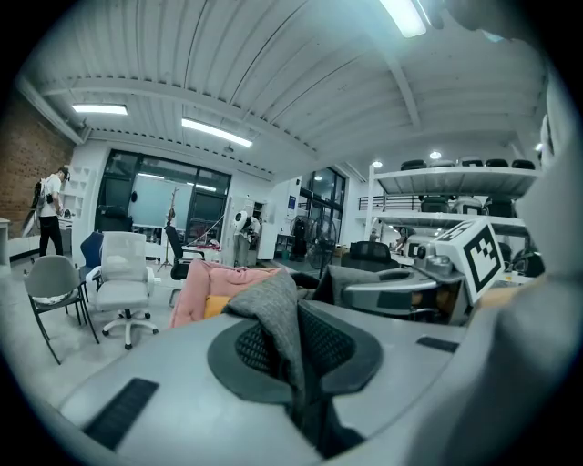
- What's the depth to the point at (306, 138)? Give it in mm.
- About 2320 millimetres.
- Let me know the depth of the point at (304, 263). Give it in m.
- 4.163 metres from the camera.
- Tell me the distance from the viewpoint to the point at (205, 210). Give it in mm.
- Looks like 3516 millimetres.
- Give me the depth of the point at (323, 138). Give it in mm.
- Close to 2235 millimetres.
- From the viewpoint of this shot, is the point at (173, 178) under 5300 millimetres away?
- yes
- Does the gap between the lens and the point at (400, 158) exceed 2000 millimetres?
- yes
